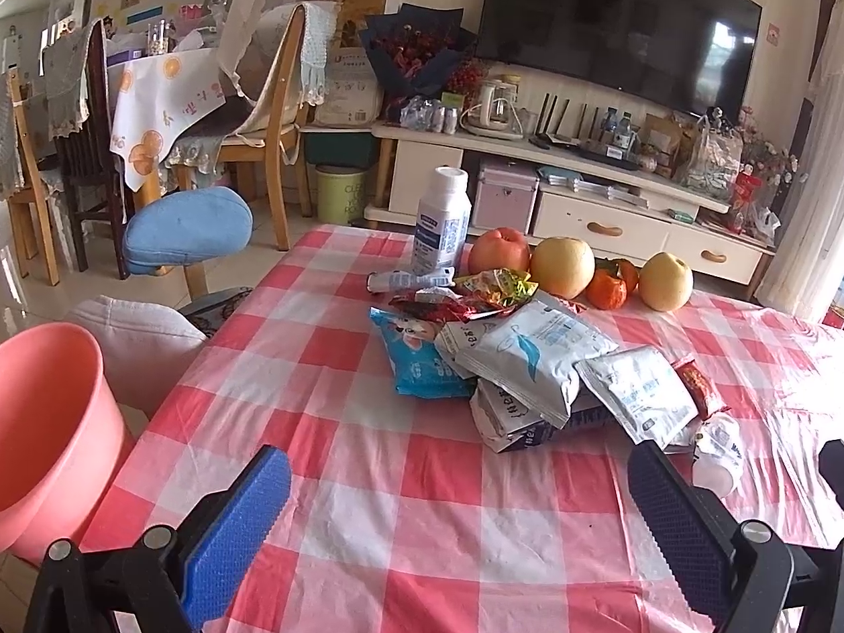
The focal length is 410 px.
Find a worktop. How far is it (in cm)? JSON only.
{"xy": [433, 559], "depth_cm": 22.8}
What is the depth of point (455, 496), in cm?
27.0
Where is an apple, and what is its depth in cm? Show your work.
Location: (500, 251)
Edge pixels: (469, 251), (529, 249)
Span in pixels = sqrt((529 - 469)^2 + (251 - 249)^2) = 60 px
True span: about 7.1 cm
Depth = focal length * true span / span in pixels = 410 * 7.1 / 60 = 48.5 cm
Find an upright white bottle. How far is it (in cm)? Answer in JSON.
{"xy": [441, 220], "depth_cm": 44.0}
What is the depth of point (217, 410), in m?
0.288
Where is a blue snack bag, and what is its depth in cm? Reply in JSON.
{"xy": [423, 361], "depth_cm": 33.8}
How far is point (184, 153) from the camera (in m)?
1.110
